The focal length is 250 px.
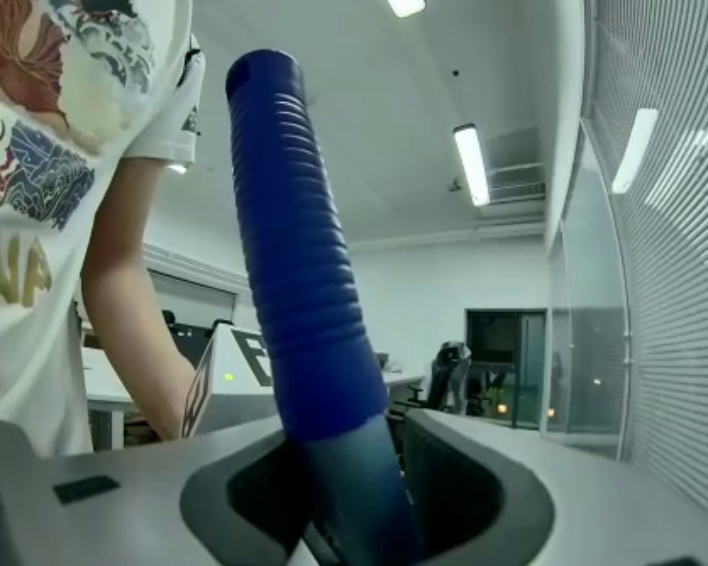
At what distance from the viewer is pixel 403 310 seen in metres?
4.204

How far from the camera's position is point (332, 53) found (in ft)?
6.486

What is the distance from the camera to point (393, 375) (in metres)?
3.373

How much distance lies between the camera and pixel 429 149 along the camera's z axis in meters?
3.044

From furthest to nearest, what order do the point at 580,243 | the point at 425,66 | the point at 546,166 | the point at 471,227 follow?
the point at 471,227, the point at 546,166, the point at 425,66, the point at 580,243

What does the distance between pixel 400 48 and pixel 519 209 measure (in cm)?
256.4

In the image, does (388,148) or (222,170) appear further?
(222,170)

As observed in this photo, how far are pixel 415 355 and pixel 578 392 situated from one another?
2.623 m

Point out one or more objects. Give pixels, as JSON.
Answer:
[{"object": "blue grip", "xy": [302, 309]}]

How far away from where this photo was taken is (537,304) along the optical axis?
317.6 cm

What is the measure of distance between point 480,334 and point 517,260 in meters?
1.289

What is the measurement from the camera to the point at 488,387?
349.1 centimetres

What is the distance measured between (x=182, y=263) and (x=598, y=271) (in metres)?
5.334

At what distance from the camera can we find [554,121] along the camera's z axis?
155.4 centimetres

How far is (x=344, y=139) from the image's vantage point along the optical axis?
3.071 m

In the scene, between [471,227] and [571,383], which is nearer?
[571,383]

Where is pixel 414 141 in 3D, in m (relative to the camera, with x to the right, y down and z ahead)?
(0.753, -1.808, 2.954)

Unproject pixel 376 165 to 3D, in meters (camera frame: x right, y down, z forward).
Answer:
(0.319, -1.698, 3.469)
